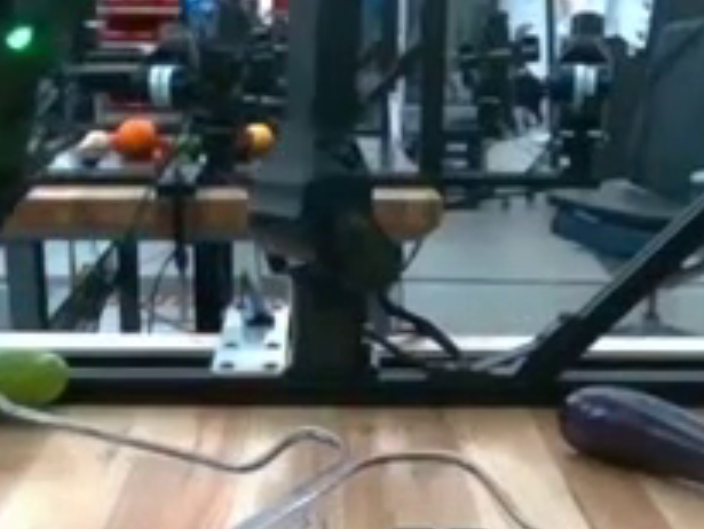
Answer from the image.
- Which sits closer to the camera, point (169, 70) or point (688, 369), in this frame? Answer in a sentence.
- The closer one is point (688, 369).
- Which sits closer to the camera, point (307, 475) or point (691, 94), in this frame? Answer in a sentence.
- The closer one is point (307, 475).
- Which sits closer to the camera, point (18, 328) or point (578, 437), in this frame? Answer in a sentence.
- The closer one is point (578, 437).
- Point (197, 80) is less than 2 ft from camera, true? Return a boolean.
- false
